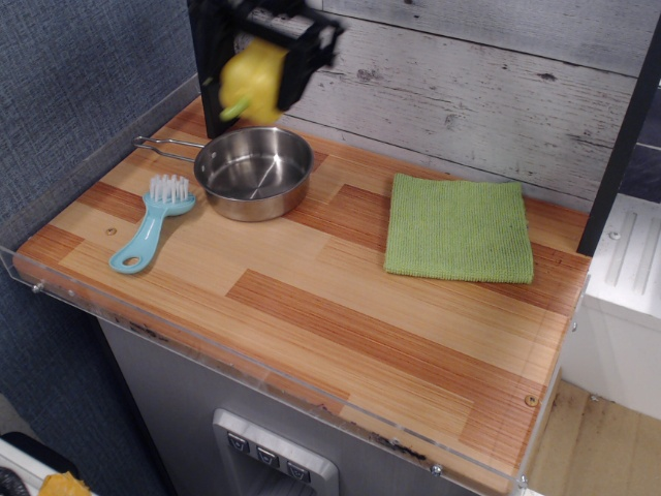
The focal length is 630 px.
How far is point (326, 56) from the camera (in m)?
0.40
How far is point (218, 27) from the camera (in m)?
0.40
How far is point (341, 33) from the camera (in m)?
0.39
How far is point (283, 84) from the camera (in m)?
0.41
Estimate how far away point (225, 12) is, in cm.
40.5
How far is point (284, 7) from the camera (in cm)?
38.4
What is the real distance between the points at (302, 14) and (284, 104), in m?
0.06
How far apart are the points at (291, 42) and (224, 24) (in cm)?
4.5
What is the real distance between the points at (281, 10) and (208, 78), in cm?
7.2
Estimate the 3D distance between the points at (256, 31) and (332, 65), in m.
0.05
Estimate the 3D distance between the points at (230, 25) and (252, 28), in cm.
1.5
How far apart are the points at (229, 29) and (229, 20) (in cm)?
0.6
